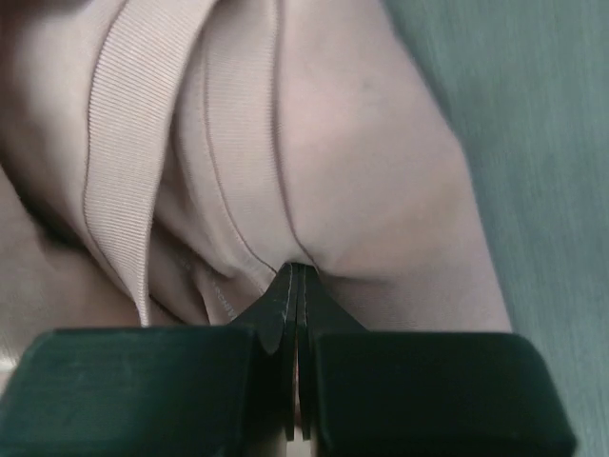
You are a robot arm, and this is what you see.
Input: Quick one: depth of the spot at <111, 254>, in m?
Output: About 0.13 meters from the camera.
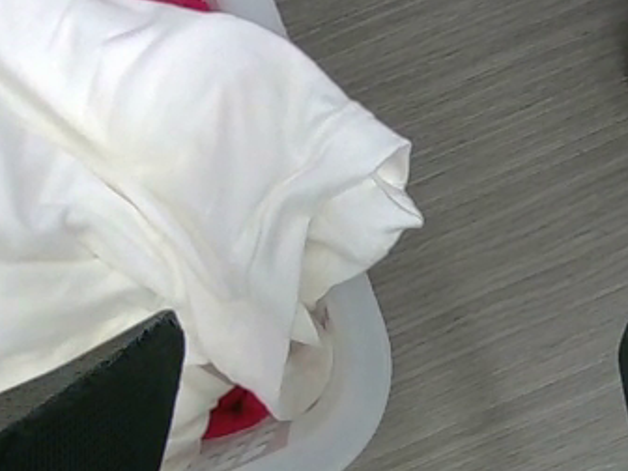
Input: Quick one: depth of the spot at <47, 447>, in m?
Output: About 0.10 meters from the camera.
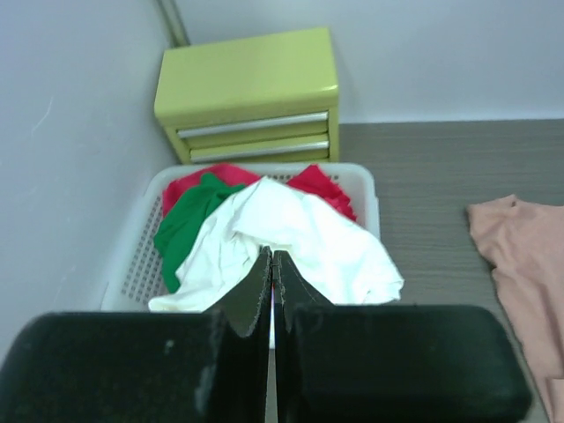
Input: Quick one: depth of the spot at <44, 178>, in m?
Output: About 0.36 meters from the camera.
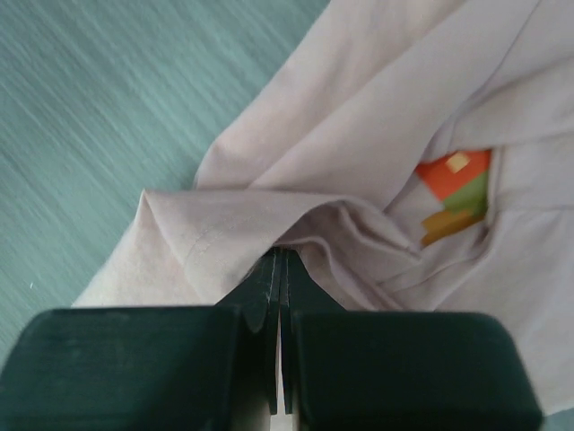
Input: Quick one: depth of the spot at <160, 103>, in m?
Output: About 0.19 meters from the camera.
